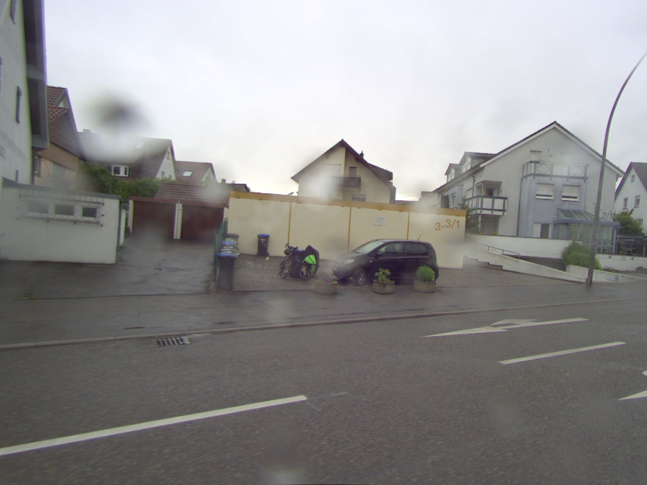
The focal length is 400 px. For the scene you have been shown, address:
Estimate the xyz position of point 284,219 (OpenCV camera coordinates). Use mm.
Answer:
(-1935, -1081, 19733)

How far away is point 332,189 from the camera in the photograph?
40262mm

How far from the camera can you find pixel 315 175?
40.6 metres

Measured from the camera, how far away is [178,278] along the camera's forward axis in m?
11.6

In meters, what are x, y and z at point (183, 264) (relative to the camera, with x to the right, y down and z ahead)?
(-5.09, 0.75, 14.54)

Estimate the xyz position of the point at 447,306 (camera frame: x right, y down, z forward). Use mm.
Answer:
(3093, 1526, 9837)

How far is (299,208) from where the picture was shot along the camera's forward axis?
19823 millimetres

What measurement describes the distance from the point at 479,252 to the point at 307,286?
56.9 feet

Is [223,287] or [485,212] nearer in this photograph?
[223,287]

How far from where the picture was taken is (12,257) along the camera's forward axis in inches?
481

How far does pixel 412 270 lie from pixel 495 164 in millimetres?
23055

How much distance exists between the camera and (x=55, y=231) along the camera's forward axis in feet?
41.7

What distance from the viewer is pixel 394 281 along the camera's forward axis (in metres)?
13.3

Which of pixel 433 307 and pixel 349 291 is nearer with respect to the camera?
pixel 433 307

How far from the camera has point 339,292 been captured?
10816mm

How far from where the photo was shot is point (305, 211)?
19841 mm

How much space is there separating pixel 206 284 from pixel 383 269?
505 cm

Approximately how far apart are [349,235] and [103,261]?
36.0 feet

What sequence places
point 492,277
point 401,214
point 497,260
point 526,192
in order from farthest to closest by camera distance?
point 526,192 → point 497,260 → point 401,214 → point 492,277

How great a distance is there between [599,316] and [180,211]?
22542mm

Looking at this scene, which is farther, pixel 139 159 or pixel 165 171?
pixel 165 171

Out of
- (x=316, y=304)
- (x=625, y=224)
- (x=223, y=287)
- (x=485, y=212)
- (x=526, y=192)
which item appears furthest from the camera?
(x=625, y=224)

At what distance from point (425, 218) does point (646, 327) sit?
12947mm
